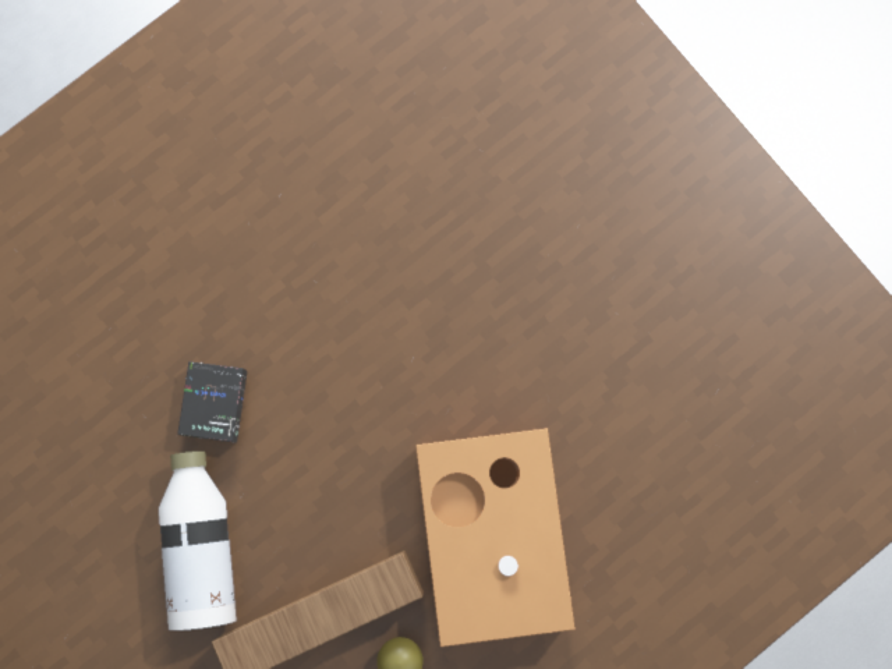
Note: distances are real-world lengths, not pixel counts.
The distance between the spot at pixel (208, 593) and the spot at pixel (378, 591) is 0.143 meters.
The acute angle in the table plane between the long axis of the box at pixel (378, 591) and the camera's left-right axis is 25 deg.
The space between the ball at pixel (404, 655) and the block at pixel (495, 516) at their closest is 0.019 meters.
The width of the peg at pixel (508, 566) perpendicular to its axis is 0.015 meters.
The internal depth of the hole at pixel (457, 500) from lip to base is 0.012 meters.
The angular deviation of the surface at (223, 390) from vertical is 90 deg.
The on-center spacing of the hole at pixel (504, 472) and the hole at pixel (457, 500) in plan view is 0.046 meters.
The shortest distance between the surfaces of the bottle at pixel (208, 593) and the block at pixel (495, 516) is 0.171 meters.
